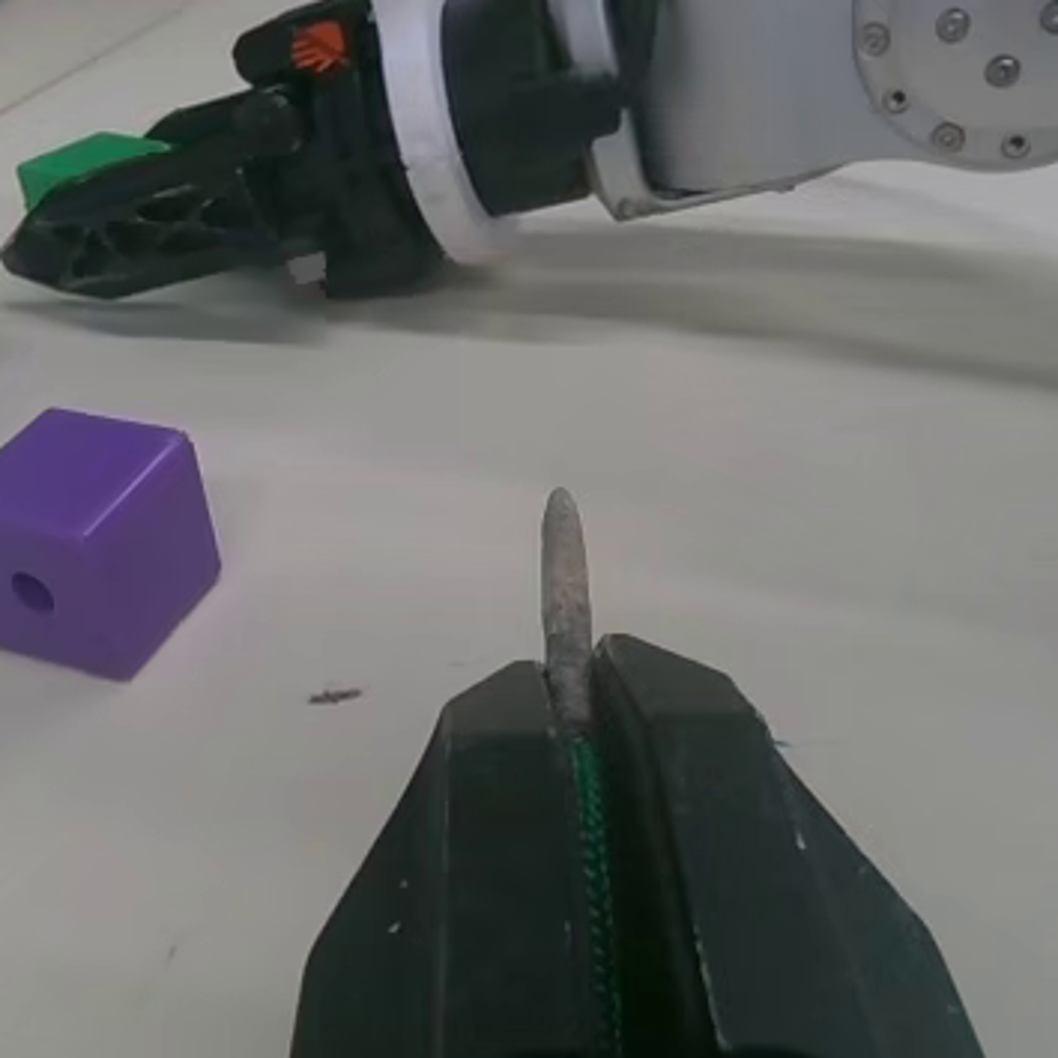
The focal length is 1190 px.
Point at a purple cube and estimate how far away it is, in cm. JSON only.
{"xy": [79, 536], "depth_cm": 17.1}
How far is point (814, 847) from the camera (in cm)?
6.8
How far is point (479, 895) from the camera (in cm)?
6.5
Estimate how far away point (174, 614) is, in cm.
19.1
